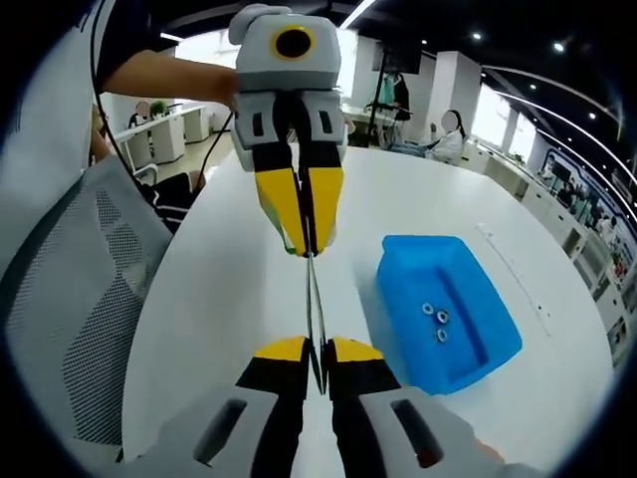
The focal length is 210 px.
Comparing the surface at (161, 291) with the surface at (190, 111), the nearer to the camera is the surface at (161, 291).
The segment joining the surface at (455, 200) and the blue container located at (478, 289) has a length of 349 mm.
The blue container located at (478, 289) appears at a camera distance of 192 mm.
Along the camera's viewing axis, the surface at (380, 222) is 331 mm out.
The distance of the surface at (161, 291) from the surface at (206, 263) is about 68 mm.
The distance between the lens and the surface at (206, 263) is 229 mm.
